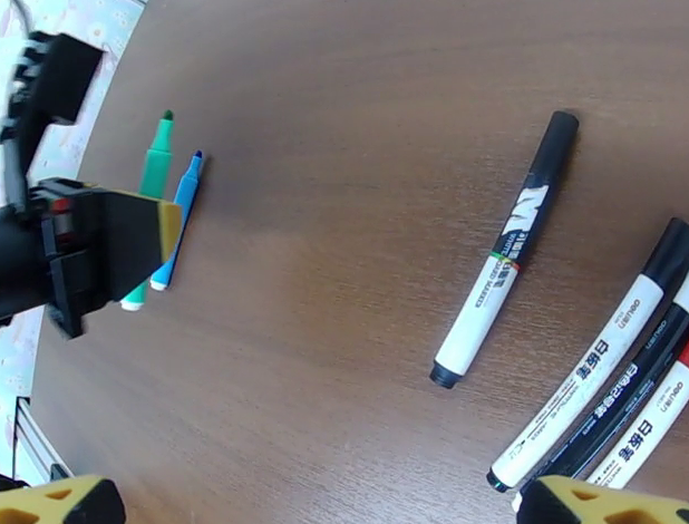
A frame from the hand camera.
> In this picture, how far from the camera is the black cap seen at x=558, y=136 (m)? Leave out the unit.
0.202
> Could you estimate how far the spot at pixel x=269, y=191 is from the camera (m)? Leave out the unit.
0.328
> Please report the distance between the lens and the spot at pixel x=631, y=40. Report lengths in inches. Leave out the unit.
7.7
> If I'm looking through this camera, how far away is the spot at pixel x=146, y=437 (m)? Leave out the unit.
0.356
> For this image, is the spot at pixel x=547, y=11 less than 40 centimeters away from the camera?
yes
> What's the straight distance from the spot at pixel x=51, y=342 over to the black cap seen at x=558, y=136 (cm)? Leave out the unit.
61.3
